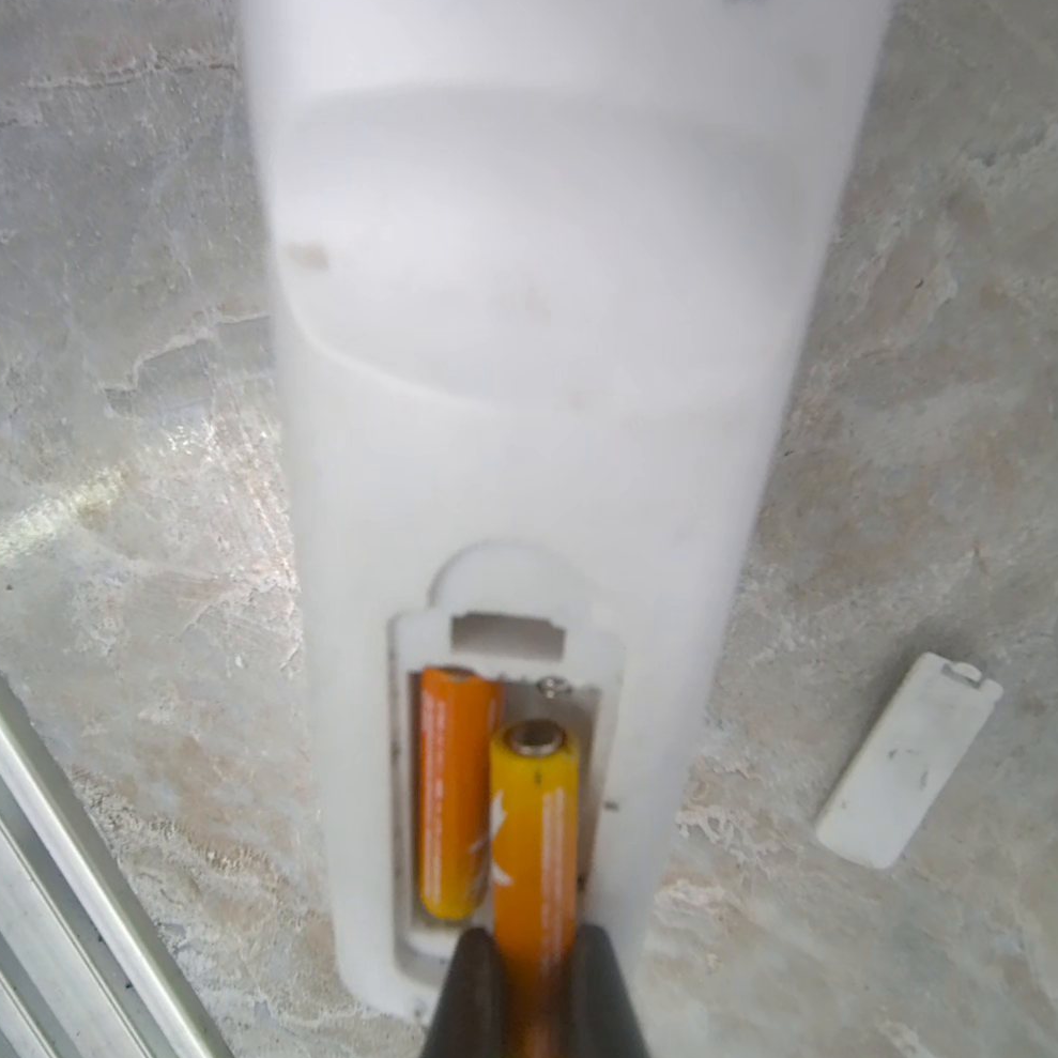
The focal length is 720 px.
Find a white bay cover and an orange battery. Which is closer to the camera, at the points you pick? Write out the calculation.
White bay cover: at (909, 763), depth ≈ 19.7 cm
Orange battery: at (453, 795), depth ≈ 8.8 cm
Comparison: 8.8 < 19.7
Closer: orange battery
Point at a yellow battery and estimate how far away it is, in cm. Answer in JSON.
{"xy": [535, 816], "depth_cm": 8.2}
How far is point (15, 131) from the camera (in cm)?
19.2
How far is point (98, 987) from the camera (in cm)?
23.2
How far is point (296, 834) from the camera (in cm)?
21.9
